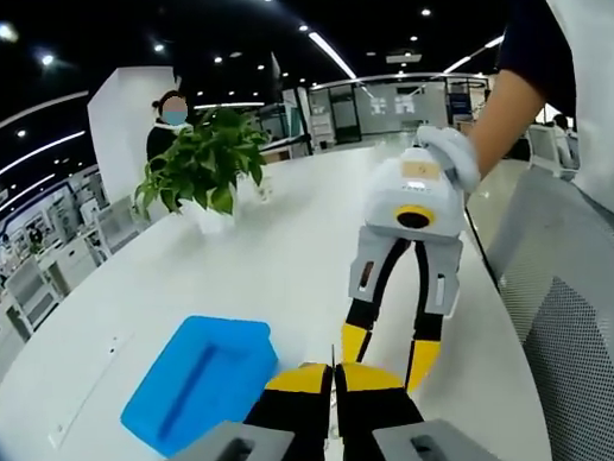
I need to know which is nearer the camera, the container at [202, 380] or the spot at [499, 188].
the container at [202, 380]
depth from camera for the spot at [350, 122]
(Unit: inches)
213.6 inches
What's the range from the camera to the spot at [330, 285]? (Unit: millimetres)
362 millimetres
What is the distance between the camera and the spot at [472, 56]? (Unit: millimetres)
3722 millimetres
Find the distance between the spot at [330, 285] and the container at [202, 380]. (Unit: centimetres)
22.4 centimetres
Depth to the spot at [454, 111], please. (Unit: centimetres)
472.2 centimetres
